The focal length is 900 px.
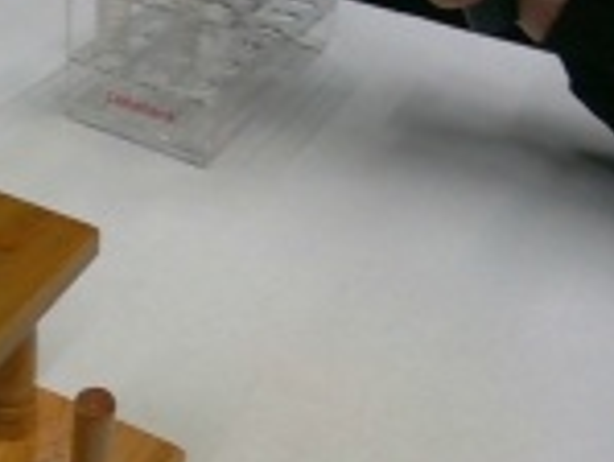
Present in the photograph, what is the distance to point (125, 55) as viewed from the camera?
420mm

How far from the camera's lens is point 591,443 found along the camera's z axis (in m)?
0.32

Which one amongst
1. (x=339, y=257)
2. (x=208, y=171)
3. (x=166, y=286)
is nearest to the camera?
(x=166, y=286)

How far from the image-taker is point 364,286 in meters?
0.37

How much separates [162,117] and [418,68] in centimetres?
18.4

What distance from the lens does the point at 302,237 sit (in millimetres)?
390

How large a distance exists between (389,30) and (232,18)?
0.704 feet

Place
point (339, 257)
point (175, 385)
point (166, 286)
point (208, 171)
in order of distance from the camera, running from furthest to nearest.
1. point (208, 171)
2. point (339, 257)
3. point (166, 286)
4. point (175, 385)

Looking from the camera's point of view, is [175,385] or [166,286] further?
[166,286]

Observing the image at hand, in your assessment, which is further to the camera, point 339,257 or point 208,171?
point 208,171

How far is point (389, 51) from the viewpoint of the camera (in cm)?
55.5

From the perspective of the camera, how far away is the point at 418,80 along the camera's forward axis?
530 millimetres

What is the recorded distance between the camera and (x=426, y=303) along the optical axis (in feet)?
1.21

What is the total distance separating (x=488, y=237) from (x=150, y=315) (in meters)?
0.16

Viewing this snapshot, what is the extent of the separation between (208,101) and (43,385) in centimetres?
17.0

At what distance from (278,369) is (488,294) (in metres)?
0.10

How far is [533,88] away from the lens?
0.54 m

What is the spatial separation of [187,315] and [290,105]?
17.9 centimetres

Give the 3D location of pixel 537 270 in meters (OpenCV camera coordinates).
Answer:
(0.094, 0.018, 0.401)

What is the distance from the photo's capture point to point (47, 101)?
44.3 centimetres

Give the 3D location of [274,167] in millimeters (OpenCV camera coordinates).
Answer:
(-17, -30, 431)

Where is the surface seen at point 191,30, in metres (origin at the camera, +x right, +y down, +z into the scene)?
(-0.053, -0.089, 0.407)

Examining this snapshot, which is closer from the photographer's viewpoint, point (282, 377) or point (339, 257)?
point (282, 377)
